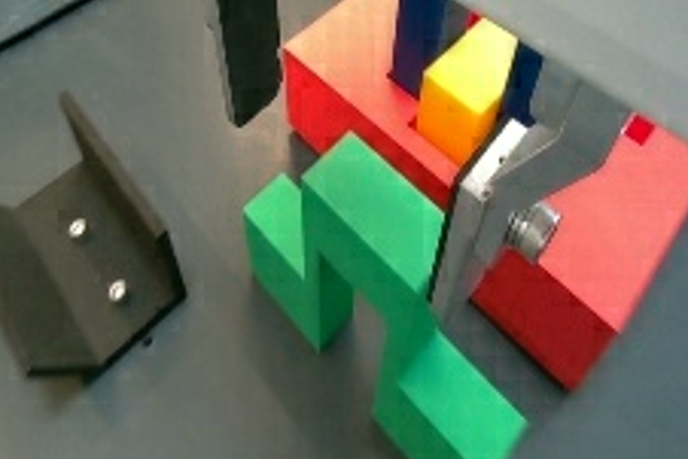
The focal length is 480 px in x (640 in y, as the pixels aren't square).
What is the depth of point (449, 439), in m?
0.20
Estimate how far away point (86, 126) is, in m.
0.28
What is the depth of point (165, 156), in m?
0.34
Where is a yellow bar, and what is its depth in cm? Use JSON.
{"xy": [461, 92], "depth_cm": 24.5}
